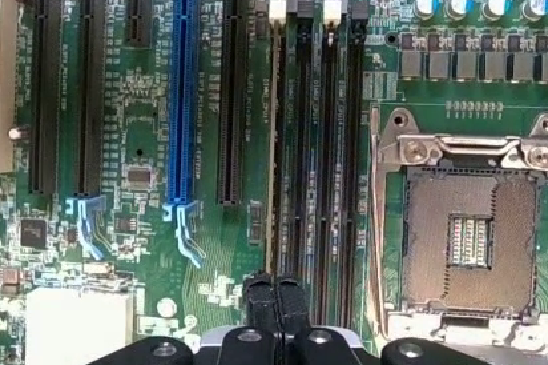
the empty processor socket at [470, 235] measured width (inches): 2
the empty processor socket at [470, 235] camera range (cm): 21
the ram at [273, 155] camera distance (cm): 21
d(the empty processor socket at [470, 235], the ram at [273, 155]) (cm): 8
